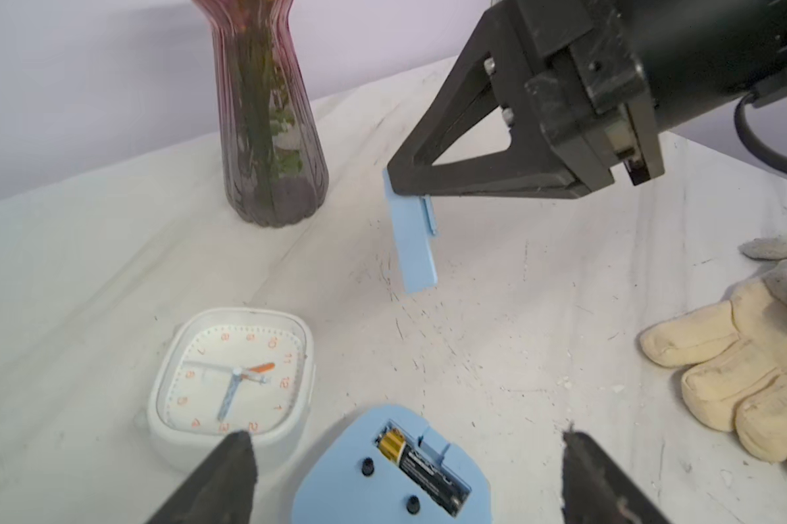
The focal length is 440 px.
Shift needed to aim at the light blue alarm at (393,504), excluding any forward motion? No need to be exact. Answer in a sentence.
Relative to where the gripper currently aims, the light blue alarm at (393,504) lies 1 centimetre to the left and 14 centimetres down.
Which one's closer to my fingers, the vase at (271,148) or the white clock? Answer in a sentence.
Of the white clock and the vase, the fingertips are closer to the white clock.
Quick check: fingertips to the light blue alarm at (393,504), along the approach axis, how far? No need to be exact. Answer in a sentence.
Counting only the direction the gripper points, the light blue alarm at (393,504) is ahead of the jaw tips by 7 centimetres.
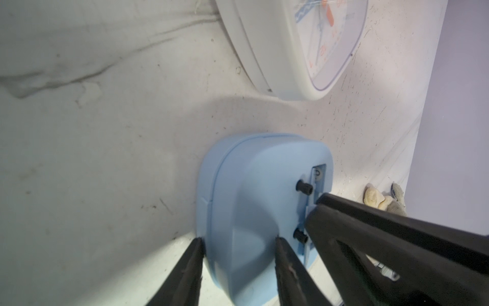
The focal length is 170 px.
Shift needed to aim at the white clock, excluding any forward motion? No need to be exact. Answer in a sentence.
Relative to where the gripper currently aims, the white clock lies 2 centimetres to the right and 9 centimetres up.
